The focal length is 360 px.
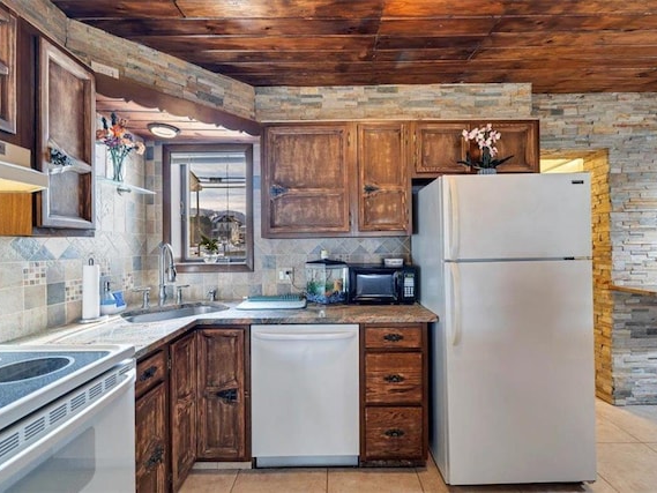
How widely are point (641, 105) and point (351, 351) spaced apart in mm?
3186

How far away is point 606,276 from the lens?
302 cm

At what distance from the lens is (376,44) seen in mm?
2188

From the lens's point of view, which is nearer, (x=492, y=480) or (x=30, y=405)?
(x=30, y=405)

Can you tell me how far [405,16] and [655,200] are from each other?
8.87 ft

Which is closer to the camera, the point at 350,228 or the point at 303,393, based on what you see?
the point at 303,393

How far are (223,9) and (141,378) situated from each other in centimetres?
186

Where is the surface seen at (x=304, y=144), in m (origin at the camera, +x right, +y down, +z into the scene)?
(-0.17, -0.72, 2.57)

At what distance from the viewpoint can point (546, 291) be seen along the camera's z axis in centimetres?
193

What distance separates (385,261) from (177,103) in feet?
5.63

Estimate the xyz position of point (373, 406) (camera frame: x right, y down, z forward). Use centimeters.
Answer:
(27, 96, 216)

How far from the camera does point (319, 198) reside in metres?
2.57

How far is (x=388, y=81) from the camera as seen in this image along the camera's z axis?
2688 mm

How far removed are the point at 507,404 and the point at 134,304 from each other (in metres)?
2.50

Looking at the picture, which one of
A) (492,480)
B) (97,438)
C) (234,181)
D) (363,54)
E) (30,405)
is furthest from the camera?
(234,181)

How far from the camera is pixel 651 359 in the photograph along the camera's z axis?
297 centimetres

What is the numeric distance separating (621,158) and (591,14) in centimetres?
160

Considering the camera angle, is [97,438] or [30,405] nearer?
[30,405]

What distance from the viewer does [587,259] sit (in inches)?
75.9

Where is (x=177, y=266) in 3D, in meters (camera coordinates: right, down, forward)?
(-1.19, 0.15, 2.86)

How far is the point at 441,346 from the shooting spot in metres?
2.05

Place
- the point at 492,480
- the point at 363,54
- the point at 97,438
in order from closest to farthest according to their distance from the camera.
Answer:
the point at 97,438 < the point at 492,480 < the point at 363,54

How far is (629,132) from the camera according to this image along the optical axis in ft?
9.78
